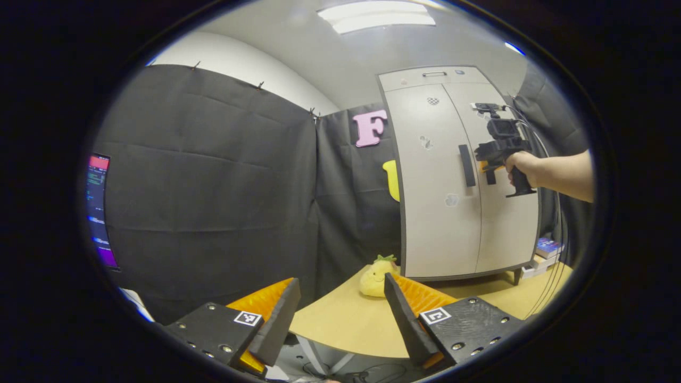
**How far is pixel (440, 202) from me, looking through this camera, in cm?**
38.2 centimetres

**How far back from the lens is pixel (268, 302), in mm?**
85 millimetres

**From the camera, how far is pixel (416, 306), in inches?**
3.0 inches

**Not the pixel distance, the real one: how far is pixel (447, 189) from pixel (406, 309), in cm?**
39.2 centimetres

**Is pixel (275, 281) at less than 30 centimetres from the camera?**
no

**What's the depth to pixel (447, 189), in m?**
0.376 metres

